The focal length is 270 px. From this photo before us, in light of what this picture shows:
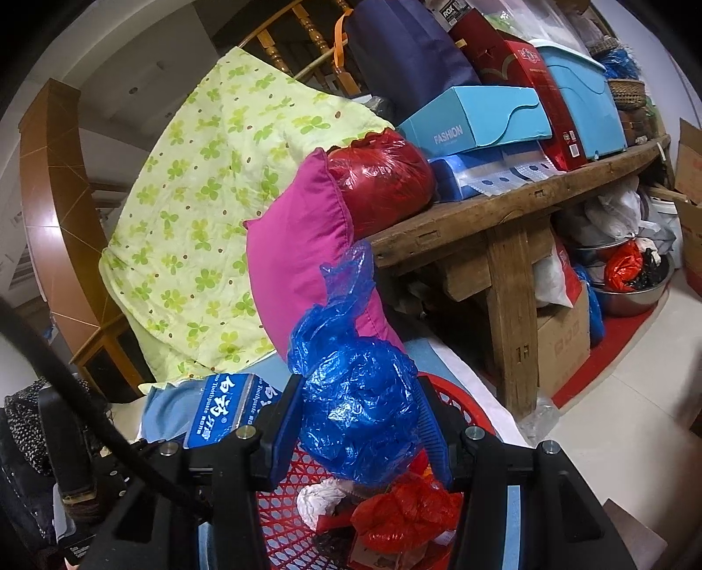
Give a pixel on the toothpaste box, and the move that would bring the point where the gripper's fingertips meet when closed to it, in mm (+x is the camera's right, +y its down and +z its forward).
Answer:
(228,410), offset (-106, 47, 67)

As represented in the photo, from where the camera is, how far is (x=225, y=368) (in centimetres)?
91.6

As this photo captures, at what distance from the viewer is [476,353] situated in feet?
2.34

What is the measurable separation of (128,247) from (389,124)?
49.50 inches

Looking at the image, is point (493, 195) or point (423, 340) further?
point (423, 340)

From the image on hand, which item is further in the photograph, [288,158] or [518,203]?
[288,158]

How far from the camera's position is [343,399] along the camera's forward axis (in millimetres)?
106

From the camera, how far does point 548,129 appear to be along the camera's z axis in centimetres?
32.5

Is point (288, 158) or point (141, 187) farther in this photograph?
point (141, 187)

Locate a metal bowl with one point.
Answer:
(632,297)

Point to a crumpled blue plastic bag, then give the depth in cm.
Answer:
(358, 416), 10.2 cm

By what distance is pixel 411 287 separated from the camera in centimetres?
106.5

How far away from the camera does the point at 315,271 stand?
0.29m

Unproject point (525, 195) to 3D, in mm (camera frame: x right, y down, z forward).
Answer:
(272, -181, 340)

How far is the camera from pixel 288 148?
0.58 metres

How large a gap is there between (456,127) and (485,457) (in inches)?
17.47

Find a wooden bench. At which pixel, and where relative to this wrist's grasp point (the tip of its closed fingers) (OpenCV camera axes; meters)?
(504, 215), offset (0.224, -0.178, 0.216)

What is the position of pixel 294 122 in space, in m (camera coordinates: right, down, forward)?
(-0.156, -0.476, 0.555)

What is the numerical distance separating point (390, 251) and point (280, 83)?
2.886 feet

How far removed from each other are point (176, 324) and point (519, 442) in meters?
1.20

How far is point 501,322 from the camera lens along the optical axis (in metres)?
0.44
